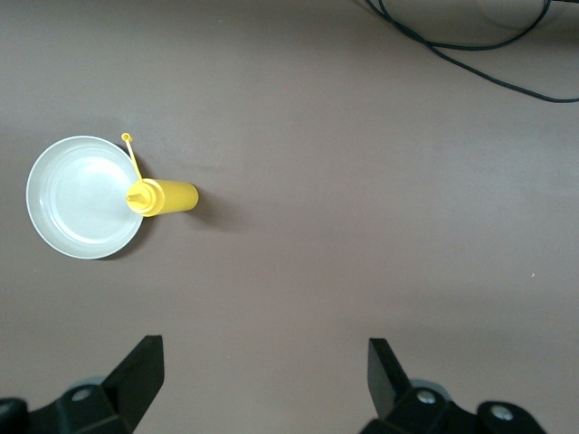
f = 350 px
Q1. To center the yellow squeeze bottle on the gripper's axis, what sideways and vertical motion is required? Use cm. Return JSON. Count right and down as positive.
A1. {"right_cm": -16.0, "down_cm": -5.3}

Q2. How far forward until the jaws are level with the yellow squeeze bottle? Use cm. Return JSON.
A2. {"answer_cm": 27.2}

